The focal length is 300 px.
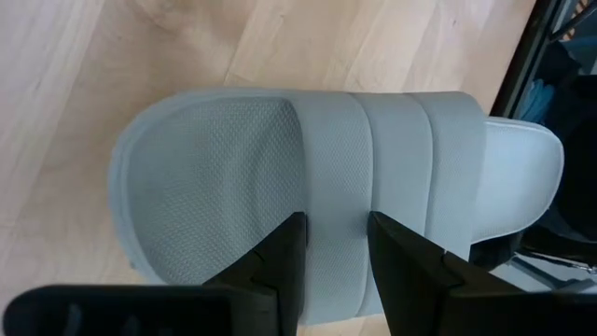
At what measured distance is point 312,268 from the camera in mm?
106

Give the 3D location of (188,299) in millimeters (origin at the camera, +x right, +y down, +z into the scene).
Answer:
(-13, 14, 34)

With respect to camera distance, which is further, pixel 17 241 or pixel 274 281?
pixel 17 241

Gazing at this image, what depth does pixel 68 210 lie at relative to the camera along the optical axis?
0.110 meters

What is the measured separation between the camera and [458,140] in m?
0.115

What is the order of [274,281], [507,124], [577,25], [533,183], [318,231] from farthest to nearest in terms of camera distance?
[577,25], [533,183], [507,124], [318,231], [274,281]

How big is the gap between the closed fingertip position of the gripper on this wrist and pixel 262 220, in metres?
0.024

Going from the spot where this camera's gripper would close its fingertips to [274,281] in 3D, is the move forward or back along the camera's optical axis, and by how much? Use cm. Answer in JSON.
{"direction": "back", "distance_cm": 4.8}

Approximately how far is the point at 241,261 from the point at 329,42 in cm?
11.7

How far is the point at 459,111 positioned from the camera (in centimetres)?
11.7

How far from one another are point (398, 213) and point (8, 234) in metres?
0.137

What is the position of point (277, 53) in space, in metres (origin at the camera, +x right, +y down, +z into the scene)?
(-0.011, -0.053, 0.134)

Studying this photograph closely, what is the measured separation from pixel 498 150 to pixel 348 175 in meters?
0.123

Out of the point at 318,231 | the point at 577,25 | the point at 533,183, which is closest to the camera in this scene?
the point at 318,231

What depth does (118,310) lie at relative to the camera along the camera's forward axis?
1.36 inches

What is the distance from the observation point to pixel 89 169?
11.0 cm

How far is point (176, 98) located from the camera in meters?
0.102

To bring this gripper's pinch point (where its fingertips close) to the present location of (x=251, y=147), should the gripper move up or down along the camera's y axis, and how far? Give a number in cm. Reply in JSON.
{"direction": "up", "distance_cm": 2.7}

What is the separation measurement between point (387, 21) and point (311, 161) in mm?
106

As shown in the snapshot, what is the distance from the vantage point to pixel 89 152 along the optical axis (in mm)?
109

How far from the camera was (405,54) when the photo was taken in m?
0.170

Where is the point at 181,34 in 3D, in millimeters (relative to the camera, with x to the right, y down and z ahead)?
(-46, -53, 114)

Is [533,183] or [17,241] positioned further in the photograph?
[533,183]

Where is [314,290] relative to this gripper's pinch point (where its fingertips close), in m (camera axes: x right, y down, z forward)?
(-0.005, 0.024, 0.000)

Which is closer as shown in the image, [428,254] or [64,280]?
[428,254]

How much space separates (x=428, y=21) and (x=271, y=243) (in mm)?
164

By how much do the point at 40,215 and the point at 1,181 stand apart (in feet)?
0.051
